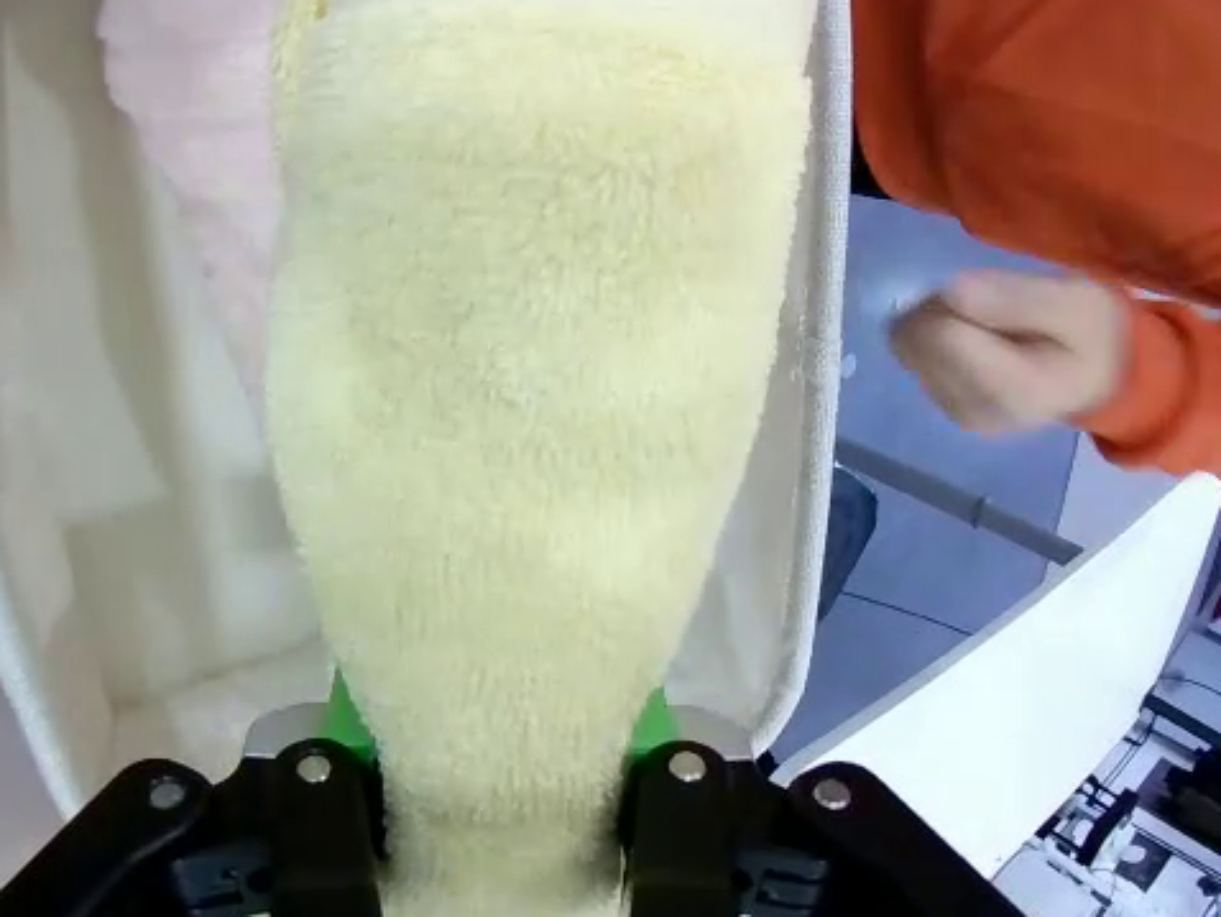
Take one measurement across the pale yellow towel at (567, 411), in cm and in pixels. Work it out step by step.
Physical span ≈ 6.4 cm
Edge pixels: (268, 395), (760, 422)
Span in pixels = √((760 - 268)² + (422 - 395)²) = 493 px
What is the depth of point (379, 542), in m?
0.111
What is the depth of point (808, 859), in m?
0.098
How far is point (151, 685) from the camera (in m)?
0.300
